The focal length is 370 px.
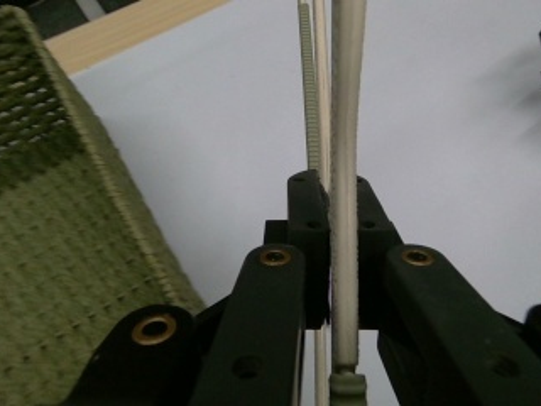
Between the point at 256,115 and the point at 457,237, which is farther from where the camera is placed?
the point at 256,115

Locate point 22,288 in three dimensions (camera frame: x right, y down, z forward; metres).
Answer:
(-0.193, 0.067, 0.303)

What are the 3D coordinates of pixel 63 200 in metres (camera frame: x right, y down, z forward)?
(-0.181, -0.002, 0.338)

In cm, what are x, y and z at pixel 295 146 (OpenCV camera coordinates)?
(2.4, -5.5, 35.4)

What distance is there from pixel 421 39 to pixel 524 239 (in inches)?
9.92

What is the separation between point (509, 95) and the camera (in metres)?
0.368

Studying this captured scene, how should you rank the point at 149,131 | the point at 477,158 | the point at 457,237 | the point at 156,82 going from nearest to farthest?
1. the point at 457,237
2. the point at 477,158
3. the point at 149,131
4. the point at 156,82

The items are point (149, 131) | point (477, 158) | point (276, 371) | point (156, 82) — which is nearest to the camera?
point (276, 371)

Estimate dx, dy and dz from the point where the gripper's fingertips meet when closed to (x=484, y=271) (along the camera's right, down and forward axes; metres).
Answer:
(0.157, 0.054, 0.177)

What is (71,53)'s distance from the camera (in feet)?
1.491

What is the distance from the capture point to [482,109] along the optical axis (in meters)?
0.361

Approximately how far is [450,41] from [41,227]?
0.461m

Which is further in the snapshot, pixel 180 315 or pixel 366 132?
pixel 366 132

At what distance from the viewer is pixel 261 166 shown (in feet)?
1.133

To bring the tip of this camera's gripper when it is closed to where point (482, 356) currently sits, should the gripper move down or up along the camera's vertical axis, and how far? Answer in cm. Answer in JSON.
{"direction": "down", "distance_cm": 2.0}

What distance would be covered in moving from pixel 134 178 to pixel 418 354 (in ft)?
1.063

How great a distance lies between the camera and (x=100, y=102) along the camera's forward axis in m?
0.394

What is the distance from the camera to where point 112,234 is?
31.9cm

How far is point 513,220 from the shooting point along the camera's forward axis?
1.004ft

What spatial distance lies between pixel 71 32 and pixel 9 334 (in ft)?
1.191

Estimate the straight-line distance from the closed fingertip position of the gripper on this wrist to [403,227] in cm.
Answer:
22.2

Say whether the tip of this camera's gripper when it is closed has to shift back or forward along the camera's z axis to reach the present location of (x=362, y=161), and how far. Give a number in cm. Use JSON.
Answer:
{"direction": "forward", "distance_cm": 23.1}

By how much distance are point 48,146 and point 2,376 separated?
20.0 cm

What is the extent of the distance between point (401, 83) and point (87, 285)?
1.159ft

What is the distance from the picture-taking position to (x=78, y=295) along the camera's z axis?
29.7cm

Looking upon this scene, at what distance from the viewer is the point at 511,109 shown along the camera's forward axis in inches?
14.15

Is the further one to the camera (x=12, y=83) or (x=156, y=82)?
(x=156, y=82)
